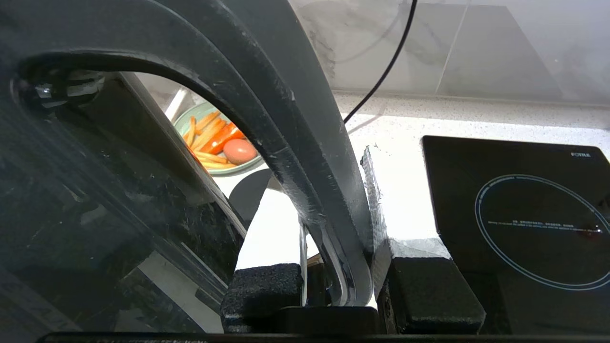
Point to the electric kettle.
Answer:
(95, 214)

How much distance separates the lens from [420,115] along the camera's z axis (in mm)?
614

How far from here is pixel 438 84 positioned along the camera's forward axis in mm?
574

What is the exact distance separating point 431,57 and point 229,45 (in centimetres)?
56.4

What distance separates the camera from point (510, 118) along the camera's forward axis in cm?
59.4

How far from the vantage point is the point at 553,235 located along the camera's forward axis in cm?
44.7

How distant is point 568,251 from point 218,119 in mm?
602

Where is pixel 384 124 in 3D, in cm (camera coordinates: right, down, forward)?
(15.8, -10.4, 61.3)

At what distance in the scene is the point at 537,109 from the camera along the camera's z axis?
58.4cm

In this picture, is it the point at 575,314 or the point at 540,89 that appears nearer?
the point at 575,314

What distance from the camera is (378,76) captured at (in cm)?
57.6

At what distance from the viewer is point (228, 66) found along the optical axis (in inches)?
2.31

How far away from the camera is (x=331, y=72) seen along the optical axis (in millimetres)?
580

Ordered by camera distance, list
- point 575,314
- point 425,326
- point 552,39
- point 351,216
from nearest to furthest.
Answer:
1. point 425,326
2. point 351,216
3. point 575,314
4. point 552,39

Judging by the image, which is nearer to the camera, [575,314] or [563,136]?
[575,314]

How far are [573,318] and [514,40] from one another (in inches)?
16.37

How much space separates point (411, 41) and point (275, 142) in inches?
20.97

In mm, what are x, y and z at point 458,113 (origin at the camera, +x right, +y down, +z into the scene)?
(302, -124, 604)
